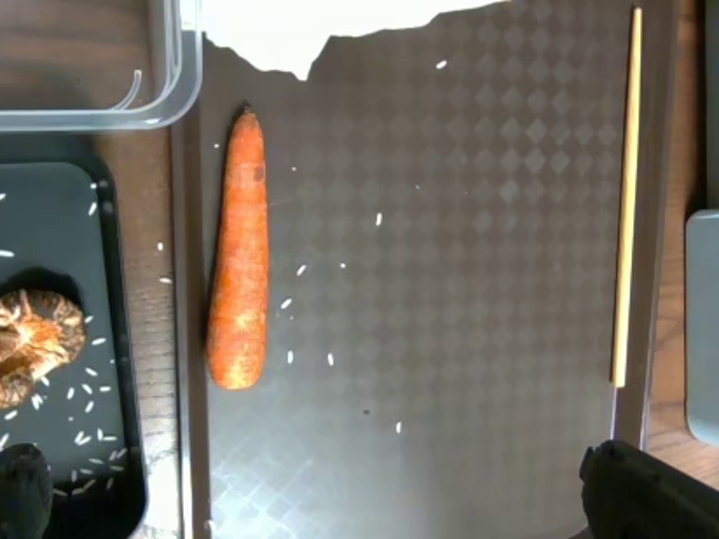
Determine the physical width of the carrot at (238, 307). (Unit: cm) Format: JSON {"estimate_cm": 2.4}
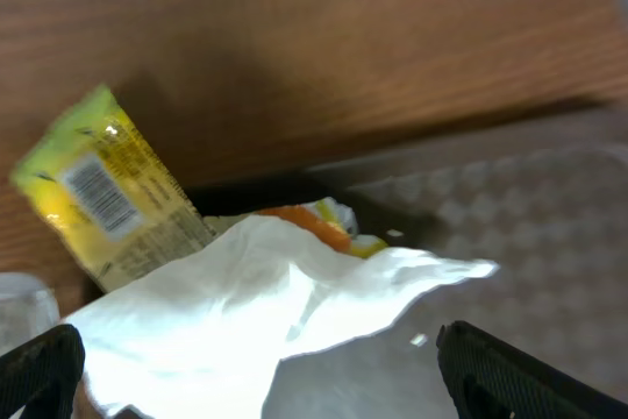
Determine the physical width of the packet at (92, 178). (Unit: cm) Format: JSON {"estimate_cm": 6.2}
